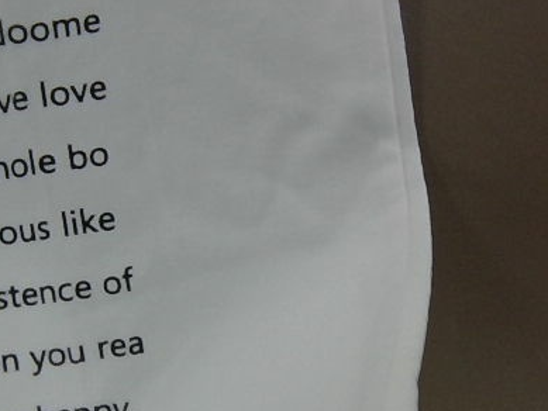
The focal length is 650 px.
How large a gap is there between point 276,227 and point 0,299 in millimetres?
95

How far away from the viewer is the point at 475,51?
0.22 meters

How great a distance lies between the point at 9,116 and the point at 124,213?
0.160ft

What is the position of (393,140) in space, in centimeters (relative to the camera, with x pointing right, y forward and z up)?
(3.9, 21.4, 2.1)

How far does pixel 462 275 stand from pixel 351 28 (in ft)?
0.30

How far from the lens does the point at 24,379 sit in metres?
0.22

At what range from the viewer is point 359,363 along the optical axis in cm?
21.0

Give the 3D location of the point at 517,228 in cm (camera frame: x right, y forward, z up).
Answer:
(8.4, 22.4, -0.8)

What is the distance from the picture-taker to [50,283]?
21.5cm

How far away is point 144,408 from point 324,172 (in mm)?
99

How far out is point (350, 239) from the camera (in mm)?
213

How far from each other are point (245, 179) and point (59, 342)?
8.2 centimetres

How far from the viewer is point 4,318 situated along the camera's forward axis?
215 millimetres

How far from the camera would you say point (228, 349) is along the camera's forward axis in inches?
8.40

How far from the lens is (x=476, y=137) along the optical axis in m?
0.22

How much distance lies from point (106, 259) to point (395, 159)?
10.0cm

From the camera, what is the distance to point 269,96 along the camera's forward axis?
0.21 m

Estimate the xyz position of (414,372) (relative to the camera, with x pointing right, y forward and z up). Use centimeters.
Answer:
(4.6, 20.9, -5.4)
